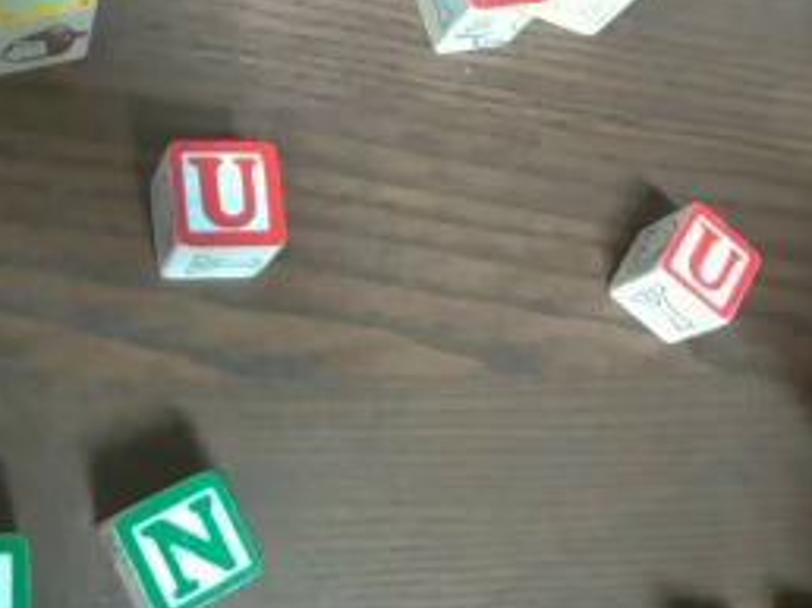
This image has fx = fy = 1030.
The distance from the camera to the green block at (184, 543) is 25 centimeters.
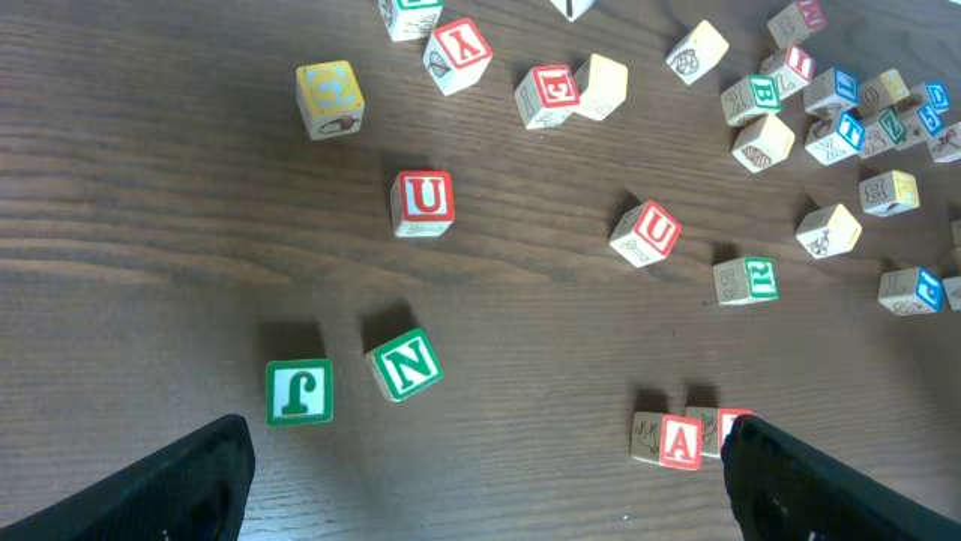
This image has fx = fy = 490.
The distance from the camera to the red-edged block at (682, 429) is 30 centimeters.
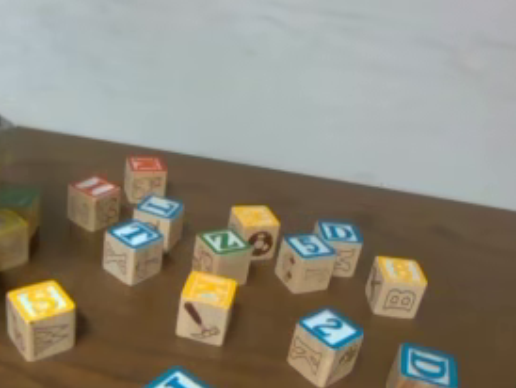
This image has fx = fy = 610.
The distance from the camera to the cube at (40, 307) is 34 centimeters.
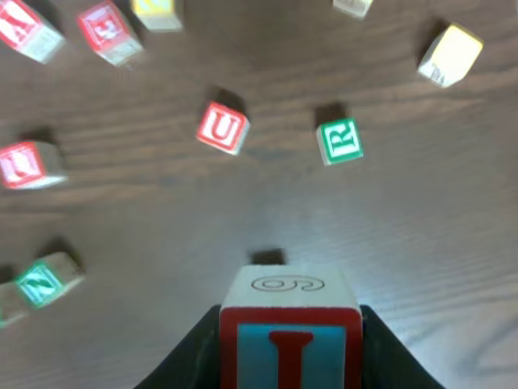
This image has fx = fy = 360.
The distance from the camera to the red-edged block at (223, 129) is 27 centimeters.
